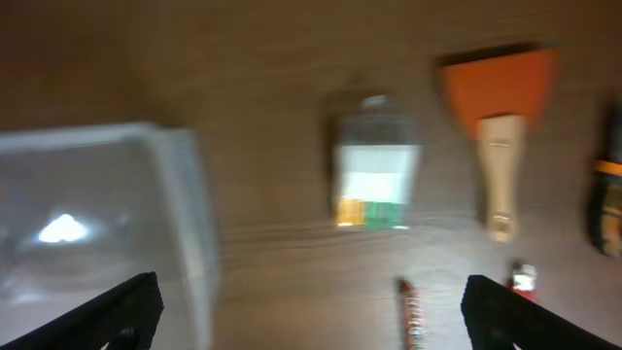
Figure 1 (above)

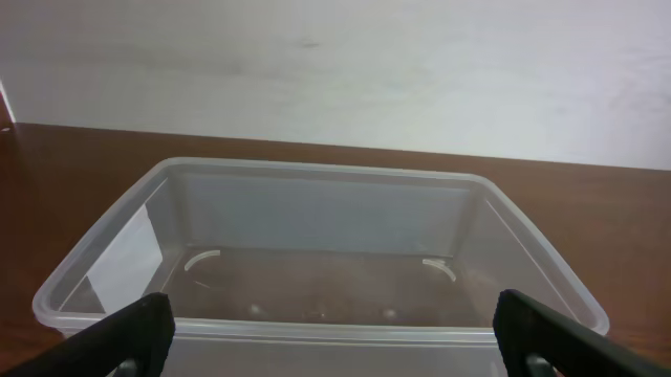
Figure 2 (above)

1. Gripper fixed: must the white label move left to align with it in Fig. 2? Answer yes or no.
no
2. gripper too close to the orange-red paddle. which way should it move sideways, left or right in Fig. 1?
left
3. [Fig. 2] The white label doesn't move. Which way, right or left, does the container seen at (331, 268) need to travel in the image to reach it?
left
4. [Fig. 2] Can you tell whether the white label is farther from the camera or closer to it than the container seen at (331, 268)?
closer
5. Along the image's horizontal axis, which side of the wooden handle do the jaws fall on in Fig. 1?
left
